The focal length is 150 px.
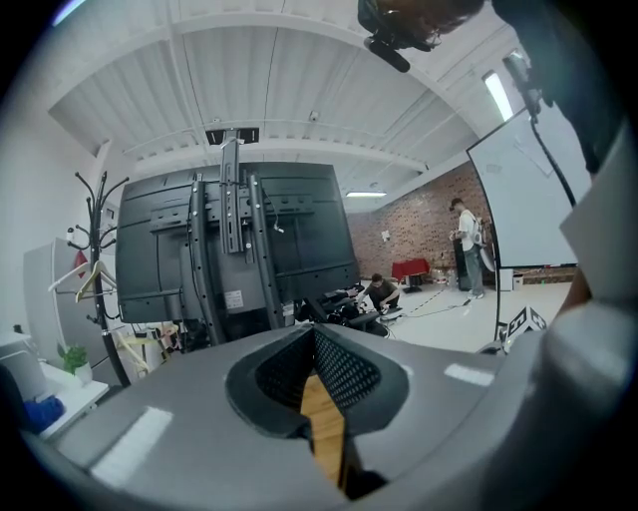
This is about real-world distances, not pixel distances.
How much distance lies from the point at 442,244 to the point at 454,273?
2.203 feet

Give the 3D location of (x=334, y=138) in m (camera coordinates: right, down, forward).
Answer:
(0.279, -1.657, 1.840)

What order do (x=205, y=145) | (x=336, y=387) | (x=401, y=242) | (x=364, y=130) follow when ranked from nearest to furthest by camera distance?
(x=336, y=387) → (x=205, y=145) → (x=364, y=130) → (x=401, y=242)

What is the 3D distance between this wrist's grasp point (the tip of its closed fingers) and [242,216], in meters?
0.49

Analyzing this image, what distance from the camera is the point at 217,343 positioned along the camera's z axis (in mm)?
371

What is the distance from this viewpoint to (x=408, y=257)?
10.892 feet

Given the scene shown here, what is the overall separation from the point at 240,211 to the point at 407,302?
9.048 feet

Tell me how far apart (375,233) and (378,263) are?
0.91 meters

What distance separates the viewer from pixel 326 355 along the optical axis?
0.09 m

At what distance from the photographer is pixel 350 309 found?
1.38m

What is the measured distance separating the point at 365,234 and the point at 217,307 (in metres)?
4.57

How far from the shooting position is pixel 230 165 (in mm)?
488

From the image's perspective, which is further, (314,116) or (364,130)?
(364,130)

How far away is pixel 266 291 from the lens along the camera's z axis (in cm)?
45.2

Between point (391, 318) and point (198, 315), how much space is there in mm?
2155

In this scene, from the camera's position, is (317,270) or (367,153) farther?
(367,153)

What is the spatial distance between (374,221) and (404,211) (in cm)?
99.4

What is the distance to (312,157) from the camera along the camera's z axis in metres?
2.12

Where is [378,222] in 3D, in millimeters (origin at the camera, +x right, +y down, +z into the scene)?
(1813, -907, 4077)

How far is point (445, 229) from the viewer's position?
2469 millimetres

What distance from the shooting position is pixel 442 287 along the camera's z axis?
2400mm

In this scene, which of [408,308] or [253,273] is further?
[408,308]

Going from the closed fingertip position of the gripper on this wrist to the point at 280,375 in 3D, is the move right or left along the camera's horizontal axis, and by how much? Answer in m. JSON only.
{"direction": "left", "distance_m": 0.028}

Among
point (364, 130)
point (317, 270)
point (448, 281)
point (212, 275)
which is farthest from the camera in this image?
point (448, 281)

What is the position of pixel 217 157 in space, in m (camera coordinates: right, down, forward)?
(-1.231, -1.224, 1.518)

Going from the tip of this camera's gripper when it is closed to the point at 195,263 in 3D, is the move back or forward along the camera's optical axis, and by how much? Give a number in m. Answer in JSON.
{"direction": "forward", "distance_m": 0.275}

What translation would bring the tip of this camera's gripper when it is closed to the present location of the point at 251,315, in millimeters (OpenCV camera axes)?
(-425, 357, 798)
